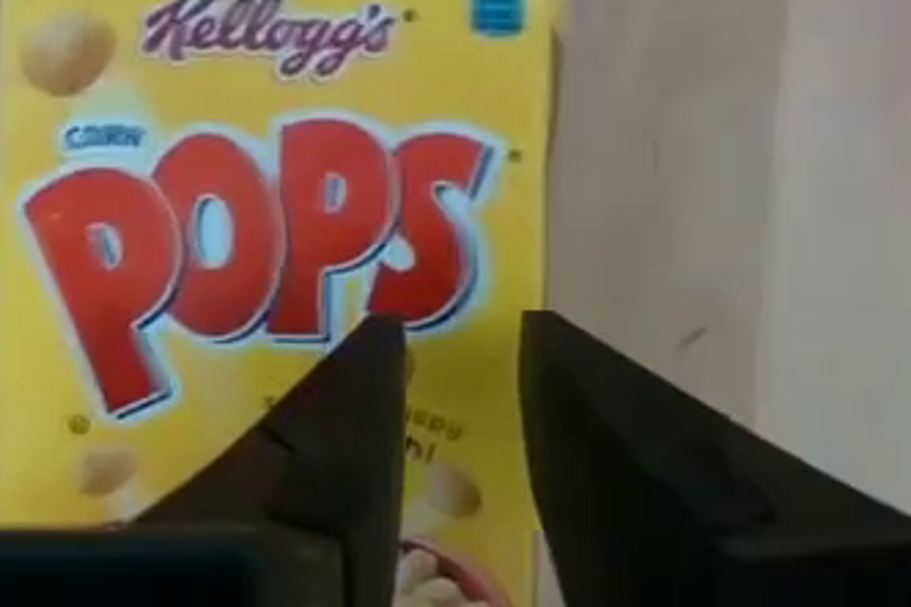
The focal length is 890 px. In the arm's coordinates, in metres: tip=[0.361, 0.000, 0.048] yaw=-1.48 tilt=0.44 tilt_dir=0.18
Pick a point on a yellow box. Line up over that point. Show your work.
Yellow box: pixel (273, 218)
Where the gripper would land: (458, 344)
Error right in the picture ≈ -0.022 m
Error up in the picture ≈ 0.015 m
Picture right, in the arm's axes = (cos(yaw), sin(yaw)) = (cos(-1.48), sin(-1.48)) = (0.091, -0.996)
Picture up, in the arm's axes = (-sin(yaw), cos(yaw)) = (0.996, 0.091)
Move = error right * picture right + error up * picture up = -0.022 * (0.091, -0.996) + 0.015 * (0.996, 0.091) = (0.013, 0.023) m
Goal = tip + move = (0.361, 0.000) + (0.013, 0.023) = (0.374, 0.023) m
Distance to move = sqrt(0.013^2 + 0.023^2) = 0.026 m
Lined up already (within 0.02 m)? 0.026 >= 0.02, so no
